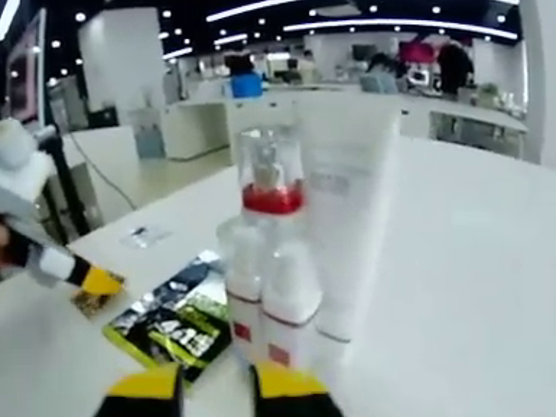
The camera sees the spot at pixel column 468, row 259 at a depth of 13.5 inches.
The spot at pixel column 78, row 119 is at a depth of 148.2 inches.
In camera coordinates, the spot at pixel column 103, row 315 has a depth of 10.5 inches.
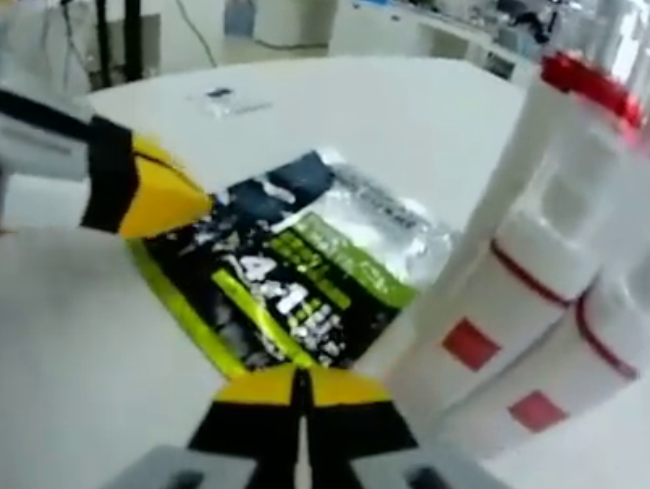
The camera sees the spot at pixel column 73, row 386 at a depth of 3.9 inches.
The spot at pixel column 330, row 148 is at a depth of 10.9 inches.
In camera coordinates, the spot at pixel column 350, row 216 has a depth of 8.4 inches.
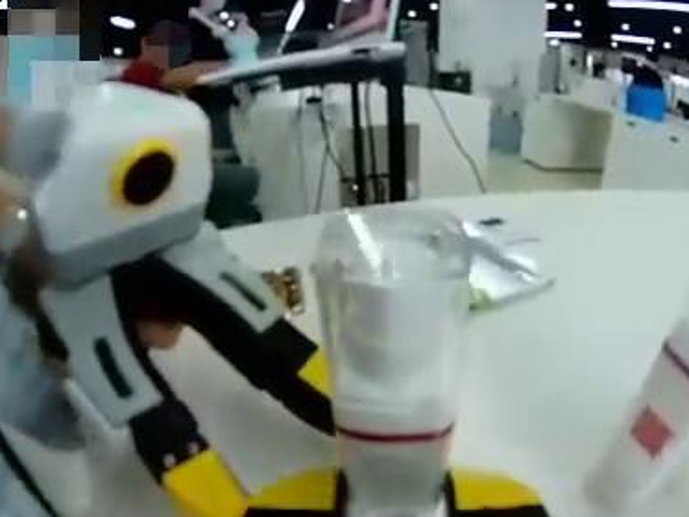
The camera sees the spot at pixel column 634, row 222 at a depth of 16.1 inches.
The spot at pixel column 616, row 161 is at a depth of 86.8 inches.
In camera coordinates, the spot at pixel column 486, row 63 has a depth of 132.8 inches.
